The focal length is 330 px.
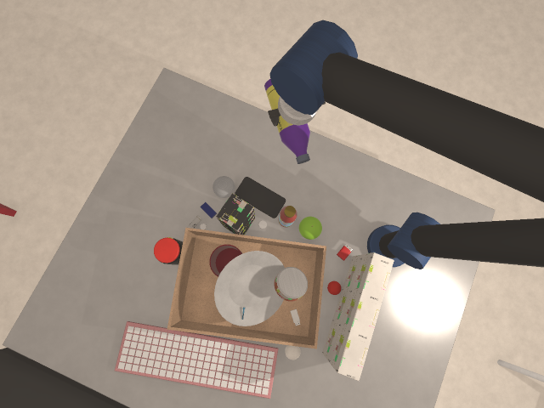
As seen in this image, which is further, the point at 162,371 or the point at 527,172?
the point at 162,371

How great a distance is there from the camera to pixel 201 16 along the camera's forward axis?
217.3cm

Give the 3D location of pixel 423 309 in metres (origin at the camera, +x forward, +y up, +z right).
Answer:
(0.982, -0.313, 0.448)

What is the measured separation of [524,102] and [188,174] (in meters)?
2.24

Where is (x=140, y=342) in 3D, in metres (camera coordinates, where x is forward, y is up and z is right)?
(0.924, -0.386, -0.365)

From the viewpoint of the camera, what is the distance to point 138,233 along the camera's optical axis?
1.00m

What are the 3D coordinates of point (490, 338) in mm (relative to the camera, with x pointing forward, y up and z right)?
(1826, -740, 1202)

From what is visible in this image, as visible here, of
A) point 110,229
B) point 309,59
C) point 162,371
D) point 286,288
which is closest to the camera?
point 309,59

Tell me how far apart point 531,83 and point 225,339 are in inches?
97.39

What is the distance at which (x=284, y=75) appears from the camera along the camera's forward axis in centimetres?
50.1

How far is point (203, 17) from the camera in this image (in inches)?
85.54

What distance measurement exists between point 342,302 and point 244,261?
302mm

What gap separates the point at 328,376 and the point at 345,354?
219 mm

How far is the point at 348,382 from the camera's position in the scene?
3.067 ft

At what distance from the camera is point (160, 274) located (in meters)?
0.98

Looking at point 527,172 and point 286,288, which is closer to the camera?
point 527,172

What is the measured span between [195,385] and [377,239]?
25.85 inches

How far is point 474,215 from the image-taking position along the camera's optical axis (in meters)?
1.04

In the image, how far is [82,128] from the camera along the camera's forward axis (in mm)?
1992

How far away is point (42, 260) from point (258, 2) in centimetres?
205.7

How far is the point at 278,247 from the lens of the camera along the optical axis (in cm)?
100.1

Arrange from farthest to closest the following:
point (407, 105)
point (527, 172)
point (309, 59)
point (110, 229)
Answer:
point (110, 229), point (309, 59), point (407, 105), point (527, 172)

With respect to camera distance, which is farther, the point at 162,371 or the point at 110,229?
the point at 110,229
